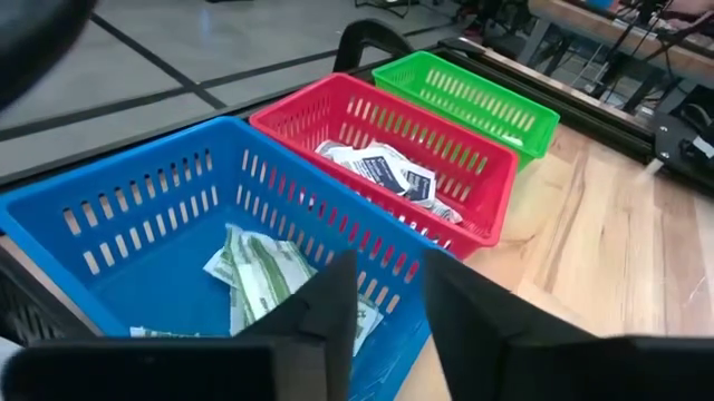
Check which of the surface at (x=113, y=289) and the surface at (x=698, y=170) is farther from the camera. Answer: The surface at (x=698, y=170)
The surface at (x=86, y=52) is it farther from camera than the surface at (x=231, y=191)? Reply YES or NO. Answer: YES
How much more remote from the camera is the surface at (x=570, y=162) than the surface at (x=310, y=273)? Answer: 0.204 m
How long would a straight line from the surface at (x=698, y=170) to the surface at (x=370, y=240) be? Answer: 0.464 m
